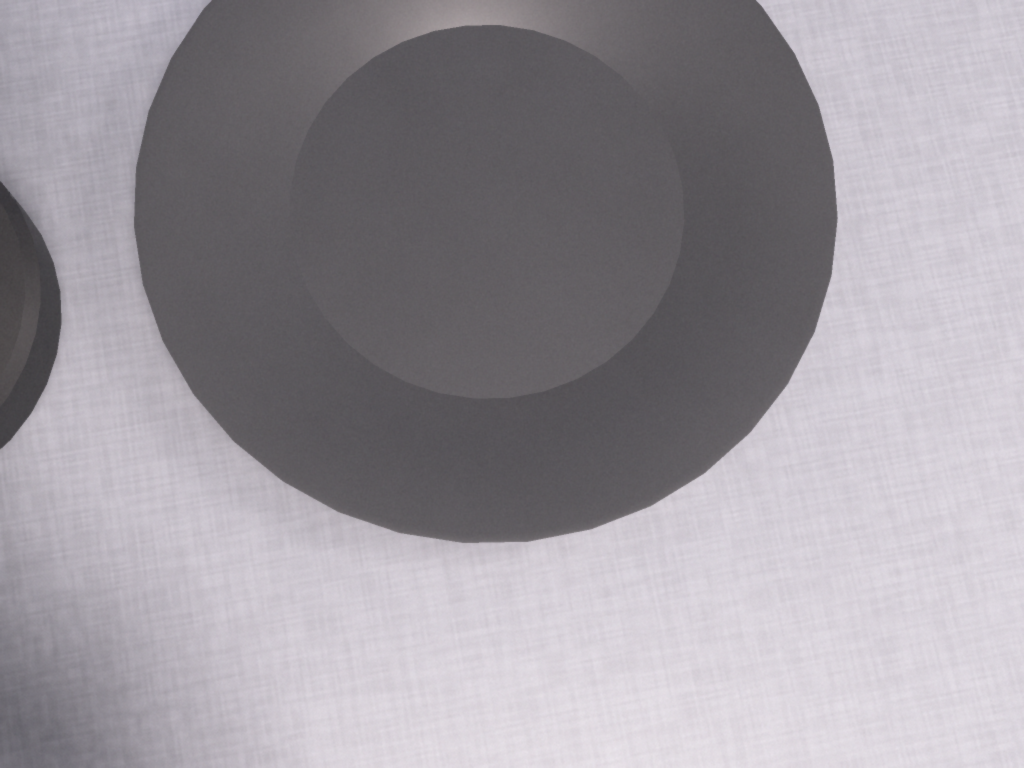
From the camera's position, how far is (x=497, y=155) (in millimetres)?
547

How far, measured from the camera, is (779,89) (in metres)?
0.544

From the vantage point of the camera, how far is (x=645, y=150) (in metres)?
0.550

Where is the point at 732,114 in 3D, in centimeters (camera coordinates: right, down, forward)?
(8.0, -9.7, 54.6)

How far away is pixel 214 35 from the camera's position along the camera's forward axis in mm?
541

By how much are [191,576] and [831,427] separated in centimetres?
22.8

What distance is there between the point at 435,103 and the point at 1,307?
6.65 inches

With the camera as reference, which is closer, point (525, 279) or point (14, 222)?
point (14, 222)

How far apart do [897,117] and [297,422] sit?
0.248 meters

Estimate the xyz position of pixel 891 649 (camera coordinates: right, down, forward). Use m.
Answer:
(0.130, 0.091, 0.515)

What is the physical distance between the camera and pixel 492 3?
55.8 centimetres

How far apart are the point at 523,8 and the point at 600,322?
123mm

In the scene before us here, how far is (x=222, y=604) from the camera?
511 millimetres

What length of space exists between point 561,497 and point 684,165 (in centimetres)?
13.2

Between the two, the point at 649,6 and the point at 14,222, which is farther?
the point at 649,6

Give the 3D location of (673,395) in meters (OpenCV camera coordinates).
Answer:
(0.056, 0.004, 0.521)

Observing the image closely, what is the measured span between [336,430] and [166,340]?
65 millimetres

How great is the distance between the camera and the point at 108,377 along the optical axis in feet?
1.731

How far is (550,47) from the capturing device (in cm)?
55.8

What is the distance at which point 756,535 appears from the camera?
20.58 inches

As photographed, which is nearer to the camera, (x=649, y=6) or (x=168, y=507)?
(x=168, y=507)
